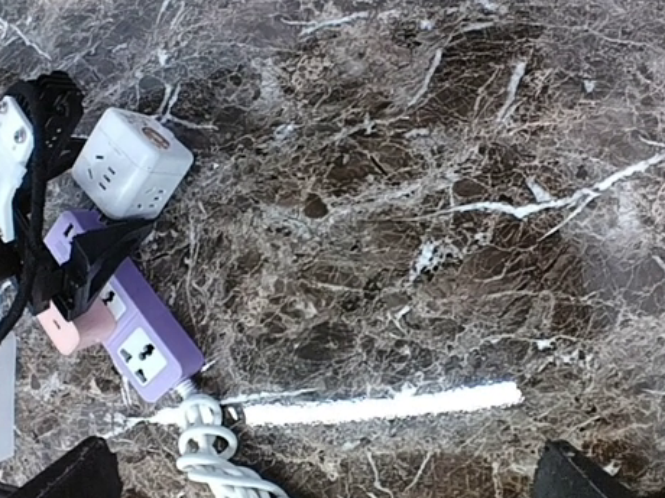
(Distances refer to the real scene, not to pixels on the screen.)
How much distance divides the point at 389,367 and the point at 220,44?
0.255m

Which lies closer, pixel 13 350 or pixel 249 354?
pixel 249 354

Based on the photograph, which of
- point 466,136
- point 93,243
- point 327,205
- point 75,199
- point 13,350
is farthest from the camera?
point 13,350

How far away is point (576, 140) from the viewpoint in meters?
0.275

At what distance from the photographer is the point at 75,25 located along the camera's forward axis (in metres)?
0.366

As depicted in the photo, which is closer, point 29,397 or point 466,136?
point 466,136

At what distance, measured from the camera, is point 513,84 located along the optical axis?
0.282m

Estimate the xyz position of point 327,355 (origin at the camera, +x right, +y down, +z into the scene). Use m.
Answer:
(-0.003, 0.072, 0.329)

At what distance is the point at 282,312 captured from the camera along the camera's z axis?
334 millimetres

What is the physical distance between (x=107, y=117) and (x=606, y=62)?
0.325 m

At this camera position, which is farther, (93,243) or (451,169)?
(451,169)

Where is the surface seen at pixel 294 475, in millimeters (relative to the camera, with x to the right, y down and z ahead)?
(-28, 169, 343)

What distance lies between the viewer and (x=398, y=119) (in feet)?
0.995

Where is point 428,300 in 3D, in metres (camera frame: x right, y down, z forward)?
(0.060, 0.033, 0.308)

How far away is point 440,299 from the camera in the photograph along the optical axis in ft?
1.003

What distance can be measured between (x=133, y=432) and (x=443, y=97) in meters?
0.357

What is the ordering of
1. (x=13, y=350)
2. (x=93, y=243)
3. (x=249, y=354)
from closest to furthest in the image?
(x=93, y=243) < (x=249, y=354) < (x=13, y=350)

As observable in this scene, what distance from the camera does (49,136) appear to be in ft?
0.728

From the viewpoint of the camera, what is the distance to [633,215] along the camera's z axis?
0.881ft

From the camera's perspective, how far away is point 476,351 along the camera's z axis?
0.990 ft

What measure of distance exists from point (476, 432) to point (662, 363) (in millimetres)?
133

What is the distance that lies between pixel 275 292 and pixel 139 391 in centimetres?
12.9

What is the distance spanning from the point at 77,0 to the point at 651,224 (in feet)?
1.595
